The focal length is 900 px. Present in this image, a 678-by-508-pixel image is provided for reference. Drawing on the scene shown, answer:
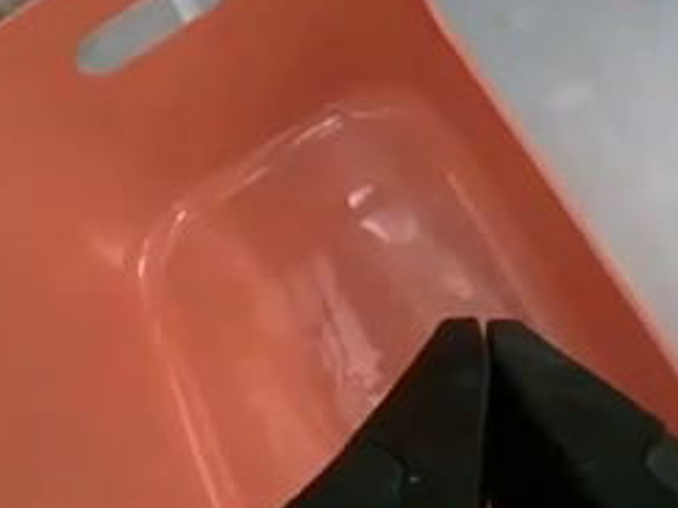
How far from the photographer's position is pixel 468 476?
67mm

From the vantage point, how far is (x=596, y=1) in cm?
37.0

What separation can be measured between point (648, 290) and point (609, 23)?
11.8cm

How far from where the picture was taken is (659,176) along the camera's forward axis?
33.4cm

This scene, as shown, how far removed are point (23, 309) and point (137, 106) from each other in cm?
8.8

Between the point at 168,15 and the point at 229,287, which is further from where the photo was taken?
the point at 229,287

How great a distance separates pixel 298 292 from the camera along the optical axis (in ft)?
1.210

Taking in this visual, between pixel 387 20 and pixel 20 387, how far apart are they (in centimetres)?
18.1

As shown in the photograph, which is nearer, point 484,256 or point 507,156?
point 507,156

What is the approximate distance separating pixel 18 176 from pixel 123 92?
49mm

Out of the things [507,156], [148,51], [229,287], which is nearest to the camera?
[507,156]

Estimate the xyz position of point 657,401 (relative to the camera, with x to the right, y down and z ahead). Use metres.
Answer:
(0.096, 0.044, 0.268)

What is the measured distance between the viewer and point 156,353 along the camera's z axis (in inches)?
14.74

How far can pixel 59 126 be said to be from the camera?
1.121ft

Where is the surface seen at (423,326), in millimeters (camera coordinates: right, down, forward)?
(33, 27, 344)

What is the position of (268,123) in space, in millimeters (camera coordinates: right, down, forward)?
(-29, -56, 383)

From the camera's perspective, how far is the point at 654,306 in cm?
31.8

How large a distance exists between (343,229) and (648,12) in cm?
15.5

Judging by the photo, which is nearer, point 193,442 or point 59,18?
point 59,18

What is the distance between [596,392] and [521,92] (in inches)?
11.88

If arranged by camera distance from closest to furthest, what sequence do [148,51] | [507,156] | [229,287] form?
[507,156]
[148,51]
[229,287]

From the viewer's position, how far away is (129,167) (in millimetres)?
371

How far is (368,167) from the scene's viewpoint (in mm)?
377
